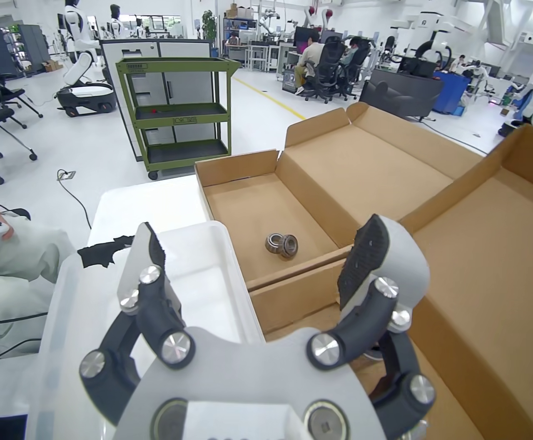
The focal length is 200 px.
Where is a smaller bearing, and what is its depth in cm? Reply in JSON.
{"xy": [289, 243], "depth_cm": 33.9}
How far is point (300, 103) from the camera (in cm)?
293.6
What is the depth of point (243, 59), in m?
4.67
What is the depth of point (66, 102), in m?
2.26
